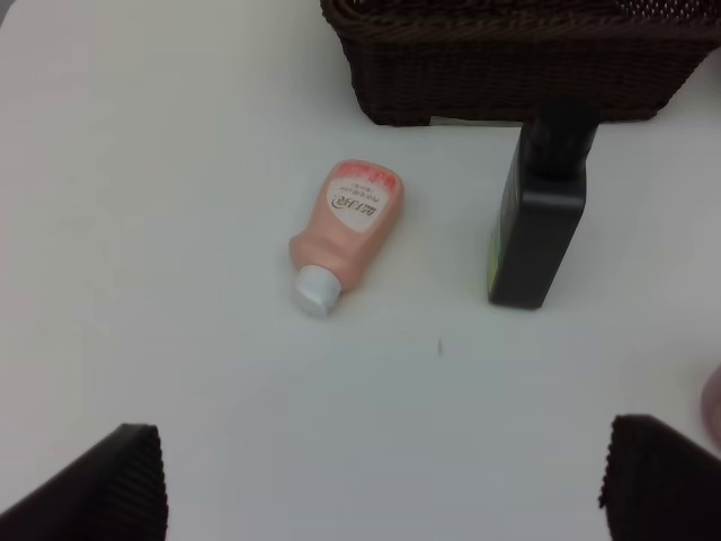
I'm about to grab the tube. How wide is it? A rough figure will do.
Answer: Roughly 5 cm
